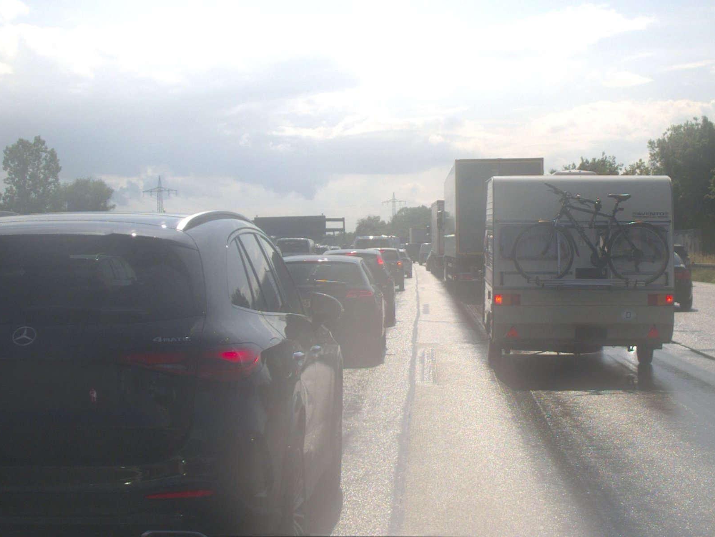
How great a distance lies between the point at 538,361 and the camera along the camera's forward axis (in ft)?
59.1

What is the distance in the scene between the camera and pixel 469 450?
38.1 ft

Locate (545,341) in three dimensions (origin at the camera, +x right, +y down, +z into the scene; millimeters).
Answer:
(2212, 854, 18055)

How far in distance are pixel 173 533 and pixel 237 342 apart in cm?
70

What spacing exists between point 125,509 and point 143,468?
211mm

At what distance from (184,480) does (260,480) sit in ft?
0.97

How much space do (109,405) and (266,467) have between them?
0.59 metres

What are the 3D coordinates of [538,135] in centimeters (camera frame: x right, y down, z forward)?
(516, -375, 4376)

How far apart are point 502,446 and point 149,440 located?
6512 millimetres

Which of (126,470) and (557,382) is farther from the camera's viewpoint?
(557,382)

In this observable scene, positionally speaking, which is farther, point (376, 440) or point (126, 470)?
point (376, 440)

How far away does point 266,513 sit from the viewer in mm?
5481

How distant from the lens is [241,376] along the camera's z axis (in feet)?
18.5

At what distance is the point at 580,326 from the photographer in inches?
710

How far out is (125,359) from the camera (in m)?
5.50

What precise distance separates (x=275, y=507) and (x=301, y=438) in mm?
1123

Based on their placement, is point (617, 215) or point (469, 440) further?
point (617, 215)

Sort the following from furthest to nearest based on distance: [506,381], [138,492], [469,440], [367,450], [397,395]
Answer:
[506,381] > [397,395] > [469,440] > [367,450] > [138,492]

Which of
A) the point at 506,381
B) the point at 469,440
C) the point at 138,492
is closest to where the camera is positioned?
the point at 138,492

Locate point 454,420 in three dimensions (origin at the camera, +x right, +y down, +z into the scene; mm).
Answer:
(842, 1314, 13322)

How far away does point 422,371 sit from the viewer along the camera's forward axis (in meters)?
18.5

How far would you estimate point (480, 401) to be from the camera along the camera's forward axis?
15.2 metres

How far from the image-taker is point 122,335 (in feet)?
17.6
